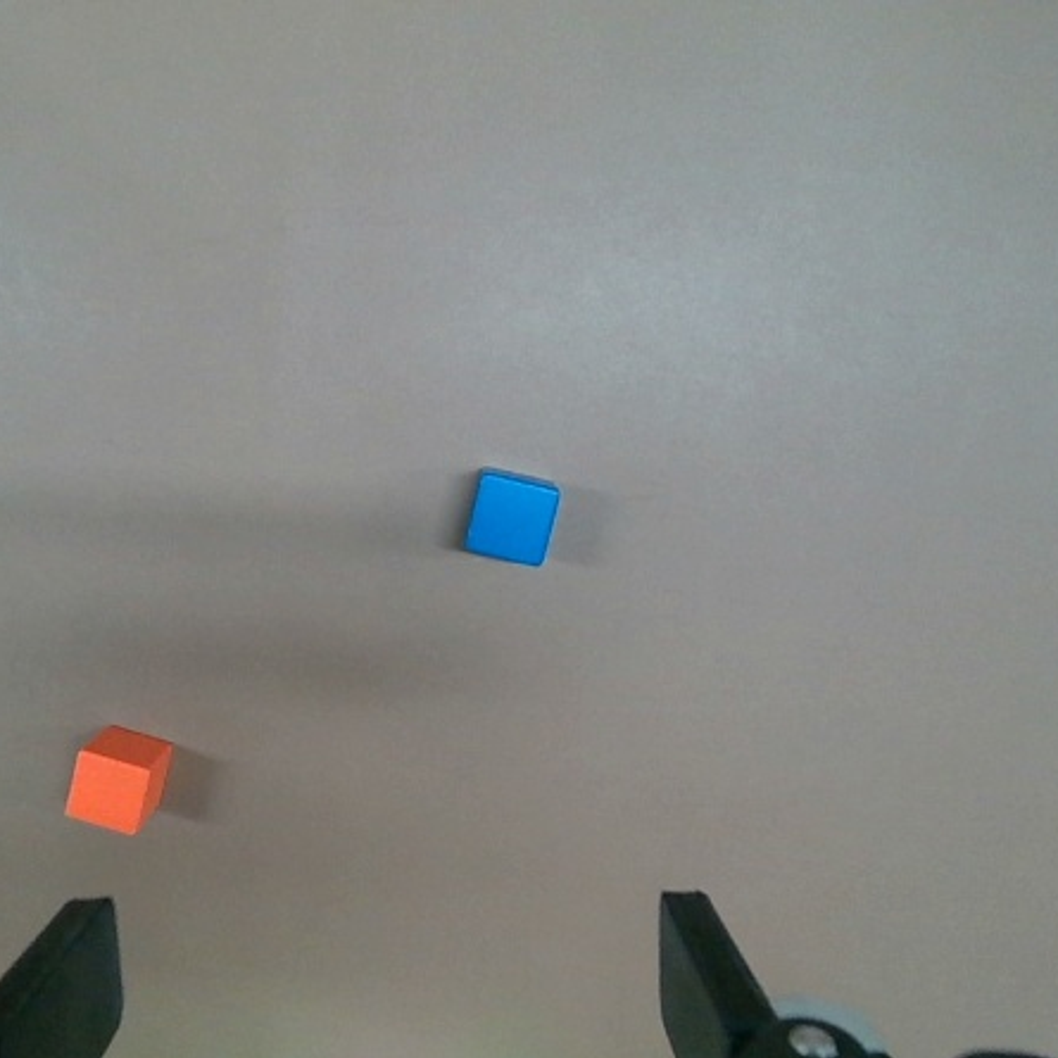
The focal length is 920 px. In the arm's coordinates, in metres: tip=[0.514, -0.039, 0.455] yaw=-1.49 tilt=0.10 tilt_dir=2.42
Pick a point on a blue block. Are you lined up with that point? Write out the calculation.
Blue block: pixel (509, 529)
Where the gripper would land: (473, 549)
Gap right in the image ≈ 0.023 m
Gap up in the image ≈ 0.013 m
Image right, in the arm's axes = (cos(yaw), sin(yaw)) = (cos(-1.49), sin(-1.49)) = (0.081, -0.997)
Image up, in the arm's axes = (-sin(yaw), cos(yaw)) = (0.997, 0.081)
Move = gap right · image right + gap up · image up = 0.023 · (0.081, -0.997) + 0.013 · (0.997, 0.081) = (0.015, -0.022) m
Goal = tip + move = (0.514, -0.039) + (0.015, -0.022) = (0.529, -0.061) m
Length of the move = √(0.015² + (-0.022)²) = 0.027 m
Lined up (within 0.02 m)? 0.027 ≥ 0.02, so no
